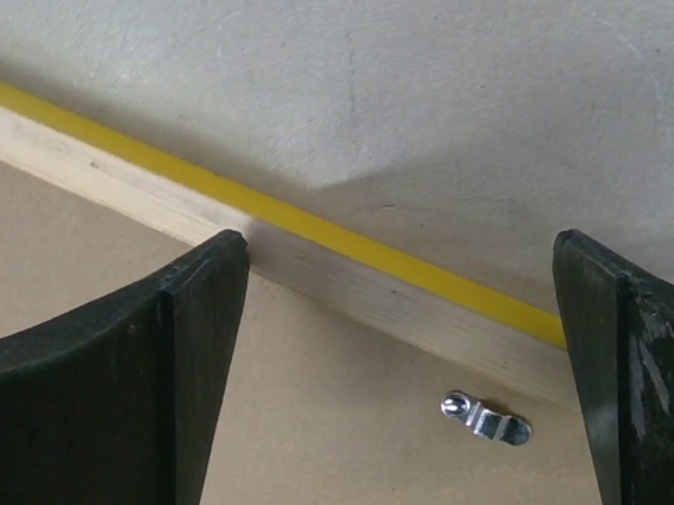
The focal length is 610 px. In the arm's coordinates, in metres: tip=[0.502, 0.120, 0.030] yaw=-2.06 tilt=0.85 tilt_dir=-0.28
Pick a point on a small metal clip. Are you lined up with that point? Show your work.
Small metal clip: at (505, 427)
Spot straight below the gripper: (413, 234)
Gap right in the image ~ 0.025 m
Gap up in the image ~ -0.049 m
Image right, in the arm's axes = (cos(yaw), sin(yaw)) = (cos(-2.06), sin(-2.06)) = (-0.470, -0.883)
Image up, in the arm's axes = (-sin(yaw), cos(yaw)) = (0.883, -0.470)
Move = gap right * image right + gap up * image up = 0.025 * (-0.470, -0.883) + (-0.049) * (0.883, -0.470) = (-0.055, 0.001) m
Goal = tip + move = (0.502, 0.120) + (-0.055, 0.001) = (0.447, 0.121) m
Distance to move = sqrt((-0.055)**2 + 0.001**2) = 0.055 m
Lined up (within 0.02 m)? 0.055 >= 0.02, so no
